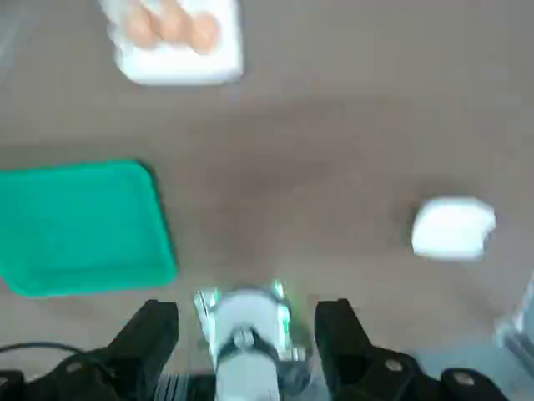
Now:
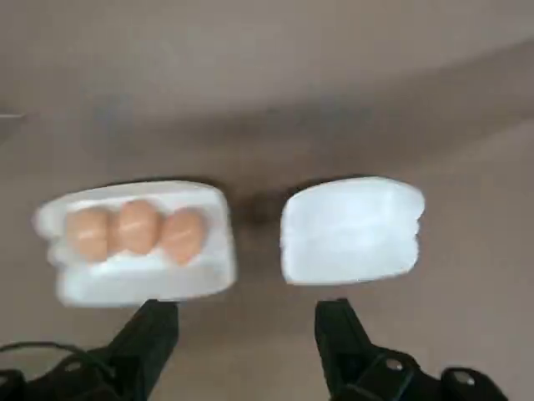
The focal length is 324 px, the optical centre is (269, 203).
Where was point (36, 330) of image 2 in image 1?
[104, 117]
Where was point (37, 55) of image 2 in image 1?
out of view
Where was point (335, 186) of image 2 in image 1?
out of view
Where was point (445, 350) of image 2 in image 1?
[407, 163]
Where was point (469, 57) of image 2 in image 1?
out of view
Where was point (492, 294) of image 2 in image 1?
[447, 113]
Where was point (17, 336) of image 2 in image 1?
[92, 121]
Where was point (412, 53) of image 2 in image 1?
out of view
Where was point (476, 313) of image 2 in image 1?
[433, 130]
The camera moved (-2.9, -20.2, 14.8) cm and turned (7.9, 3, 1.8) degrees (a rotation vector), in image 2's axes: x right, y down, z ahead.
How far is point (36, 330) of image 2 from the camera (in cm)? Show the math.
Same point in image 1: (104, 117)
Lens distortion: small
With the camera's turn undone = (104, 117) rotated by (-7.9, -3, -1.8) degrees = (85, 167)
Disparity in y = 167 − 330 = -163 px
Pixels from centre = 167 − 203 = -36 px
Depth = (focal length × move down − pixels from centre × move ahead) / disparity = (324 × (-20.2) − (-36) × 14.8) / (-163) = (-6544.8 − (-532.8)) / (-163) = -6012 / (-163) = 36.9 cm
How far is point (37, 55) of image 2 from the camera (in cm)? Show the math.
Same point in image 1: out of view, so can't triangulate
Depth by eye ≈ 27.6 cm
